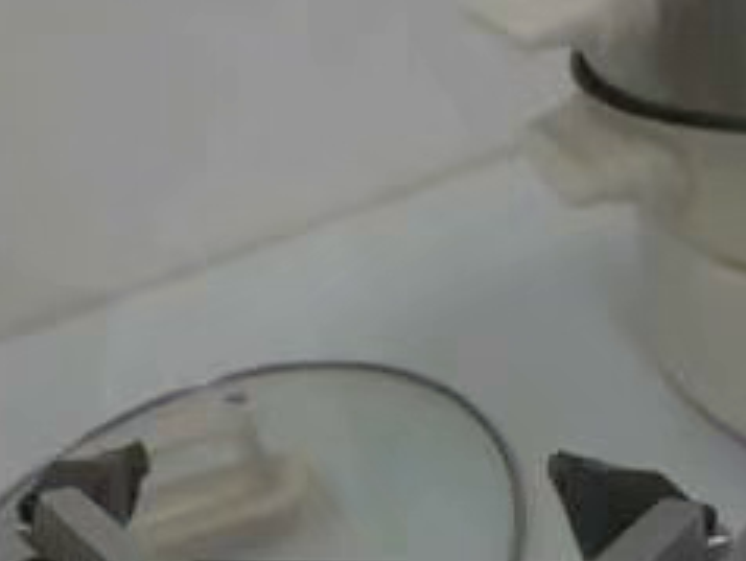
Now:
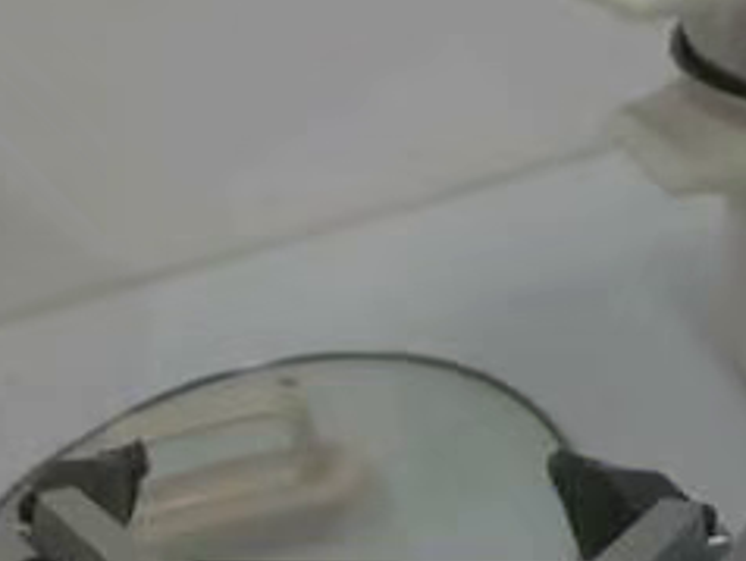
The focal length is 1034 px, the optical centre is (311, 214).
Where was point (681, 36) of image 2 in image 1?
[579, 55]
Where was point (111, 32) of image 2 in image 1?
[47, 66]
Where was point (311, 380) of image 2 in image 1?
[260, 394]
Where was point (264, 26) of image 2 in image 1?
[196, 51]
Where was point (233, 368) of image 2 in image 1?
[186, 385]
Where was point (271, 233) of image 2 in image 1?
[216, 249]
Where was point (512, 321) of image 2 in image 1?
[448, 322]
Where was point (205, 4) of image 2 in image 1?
[137, 34]
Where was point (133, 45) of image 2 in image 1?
[69, 77]
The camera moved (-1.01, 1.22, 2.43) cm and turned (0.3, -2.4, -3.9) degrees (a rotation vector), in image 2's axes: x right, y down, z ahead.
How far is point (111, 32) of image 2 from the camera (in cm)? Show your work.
Same point in image 1: (47, 66)
Lens distortion: small
With the camera's turn undone = (47, 66) rotated by (-0.3, 2.4, 3.9) degrees = (103, 57)
Parallax in y = 57 - 32 = 25 px
Pixels from centre = 57 - 214 = -157 px
Depth = (focal length · move down - pixels from centre · move ahead) / parallax = (1034 · 1.22 - (-157) · 2.43) / 25 = (1261.48 - (-381.51)) / 25 = 1642.99 / 25 = 65.7 cm
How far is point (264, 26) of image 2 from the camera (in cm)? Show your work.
Same point in image 1: (196, 51)
Lens distortion: small
With the camera's turn undone = (196, 51) rotated by (-0.3, 2.4, 3.9) degrees = (251, 51)
Parallax in y = 51 - 26 = 25 px
Pixels from centre = 51 - 214 = -163 px
Depth = (focal length · move down - pixels from centre · move ahead) / parallax = (1034 · 1.22 - (-163) · 2.43) / 25 = (1261.48 - (-396.09)) / 25 = 1657.57 / 25 = 66.3 cm
